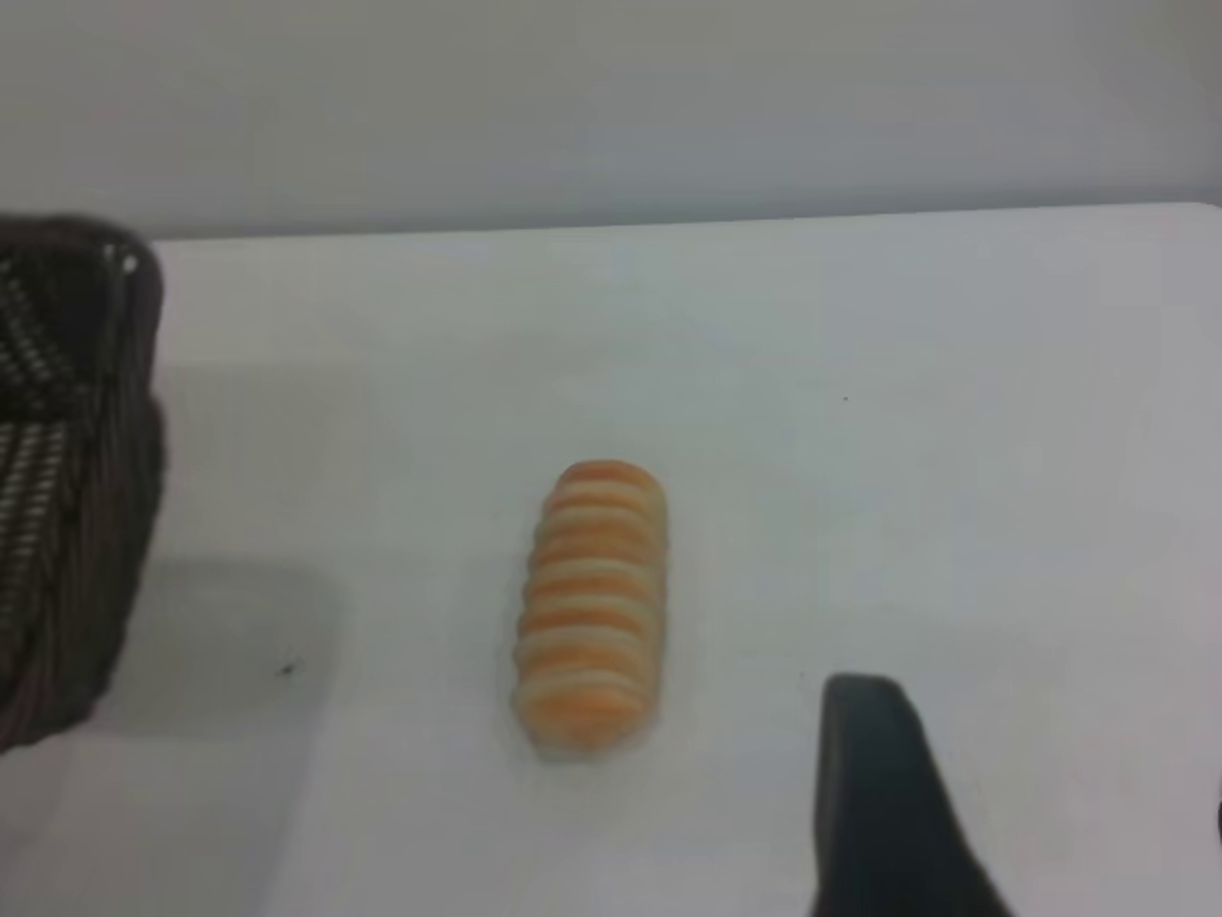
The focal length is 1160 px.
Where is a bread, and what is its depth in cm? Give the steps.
Location: (594, 602)
Opposite edges: (521, 600), (665, 614)
Size in pixels = √((665 - 521)² + (614 - 600)²) = 145 px
Physical size ≈ 6.4 cm
Distance = focal length × physical size / size in pixels = 1160 × 6.4 / 145 = 51.2 cm
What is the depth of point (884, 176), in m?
0.744
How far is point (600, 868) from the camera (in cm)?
46.0
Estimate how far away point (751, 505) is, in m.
0.577
